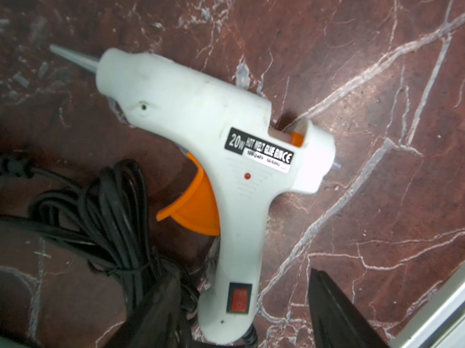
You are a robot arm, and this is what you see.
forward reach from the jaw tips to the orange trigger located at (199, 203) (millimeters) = 24
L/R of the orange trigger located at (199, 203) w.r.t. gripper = left
